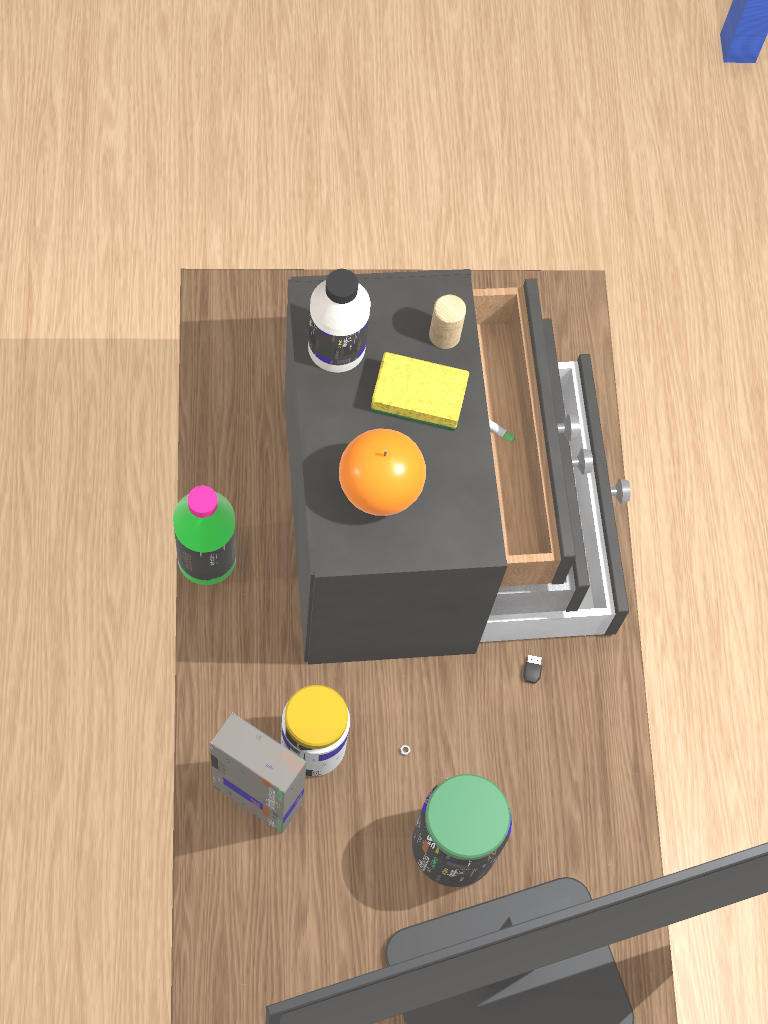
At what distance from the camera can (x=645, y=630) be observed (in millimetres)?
2608

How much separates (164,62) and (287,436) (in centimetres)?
123.8

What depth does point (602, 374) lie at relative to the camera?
2.013 metres

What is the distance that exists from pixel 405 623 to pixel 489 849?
247 millimetres

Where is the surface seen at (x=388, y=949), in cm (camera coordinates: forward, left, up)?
(173.1, -0.4, -43.8)

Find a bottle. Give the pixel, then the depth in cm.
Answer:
(338,322), 161.3 cm

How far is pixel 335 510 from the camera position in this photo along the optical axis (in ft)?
5.378

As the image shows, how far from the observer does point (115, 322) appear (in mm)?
2752

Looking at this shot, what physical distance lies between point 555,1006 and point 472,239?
58.09 inches

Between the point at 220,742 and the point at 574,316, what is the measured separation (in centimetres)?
71.4

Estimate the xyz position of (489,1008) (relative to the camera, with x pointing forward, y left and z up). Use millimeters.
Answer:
(1715, -105, -492)

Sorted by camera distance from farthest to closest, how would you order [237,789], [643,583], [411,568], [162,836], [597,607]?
[643,583] → [162,836] → [597,607] → [237,789] → [411,568]

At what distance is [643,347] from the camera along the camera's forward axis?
2798mm

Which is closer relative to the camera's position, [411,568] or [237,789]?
[411,568]

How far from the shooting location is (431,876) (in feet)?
5.755

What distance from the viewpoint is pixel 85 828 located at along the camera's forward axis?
2.436 metres

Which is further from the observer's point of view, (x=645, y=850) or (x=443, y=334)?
(x=645, y=850)

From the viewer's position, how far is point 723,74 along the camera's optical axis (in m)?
3.022

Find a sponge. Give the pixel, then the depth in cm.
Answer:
[419,391], 166.5 cm
